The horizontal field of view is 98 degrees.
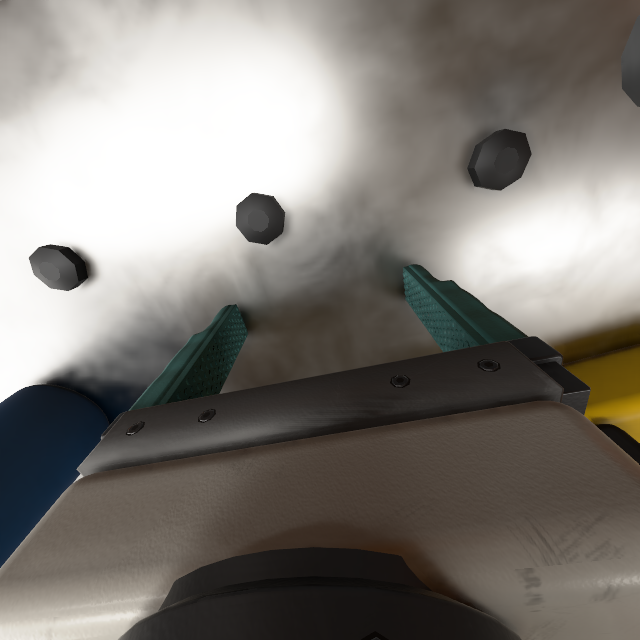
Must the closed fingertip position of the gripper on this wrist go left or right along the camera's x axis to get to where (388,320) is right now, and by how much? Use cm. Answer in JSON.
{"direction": "right", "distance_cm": 4.7}

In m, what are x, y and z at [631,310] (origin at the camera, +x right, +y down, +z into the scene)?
(0.211, -0.006, 0.188)

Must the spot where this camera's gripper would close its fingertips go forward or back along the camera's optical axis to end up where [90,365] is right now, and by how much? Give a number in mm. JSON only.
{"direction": "forward", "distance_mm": 24}

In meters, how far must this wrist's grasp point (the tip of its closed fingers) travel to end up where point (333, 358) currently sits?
0.05

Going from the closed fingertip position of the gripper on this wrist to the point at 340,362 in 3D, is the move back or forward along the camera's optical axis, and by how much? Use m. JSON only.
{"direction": "forward", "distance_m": 0.022}

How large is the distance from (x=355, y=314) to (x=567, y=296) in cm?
14.0

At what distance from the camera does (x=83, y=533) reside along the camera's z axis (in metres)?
0.05

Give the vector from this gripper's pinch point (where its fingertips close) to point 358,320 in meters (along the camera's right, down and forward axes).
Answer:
(0.026, 0.012, 0.006)

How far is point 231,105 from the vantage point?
0.451 feet

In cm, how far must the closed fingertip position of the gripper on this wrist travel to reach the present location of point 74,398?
20.4

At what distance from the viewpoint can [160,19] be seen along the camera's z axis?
12.4 cm

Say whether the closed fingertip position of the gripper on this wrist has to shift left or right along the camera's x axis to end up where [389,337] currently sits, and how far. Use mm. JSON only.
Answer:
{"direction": "right", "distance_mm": 49}

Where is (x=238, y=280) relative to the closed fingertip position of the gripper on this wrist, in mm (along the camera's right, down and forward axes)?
(-53, -14, -7)

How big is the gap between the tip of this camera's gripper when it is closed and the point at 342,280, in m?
0.02

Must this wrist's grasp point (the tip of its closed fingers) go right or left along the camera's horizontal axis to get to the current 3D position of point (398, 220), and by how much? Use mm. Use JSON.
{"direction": "right", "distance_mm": 45}

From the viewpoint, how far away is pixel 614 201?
0.16 metres

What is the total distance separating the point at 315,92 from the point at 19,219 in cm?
18.3

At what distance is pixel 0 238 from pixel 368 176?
22.1 centimetres

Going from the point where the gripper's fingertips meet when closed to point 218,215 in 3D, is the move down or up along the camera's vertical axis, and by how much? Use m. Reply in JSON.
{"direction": "up", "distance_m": 0.049}

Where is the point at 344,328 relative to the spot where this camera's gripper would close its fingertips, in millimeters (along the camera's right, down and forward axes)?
(16, 18, 9)
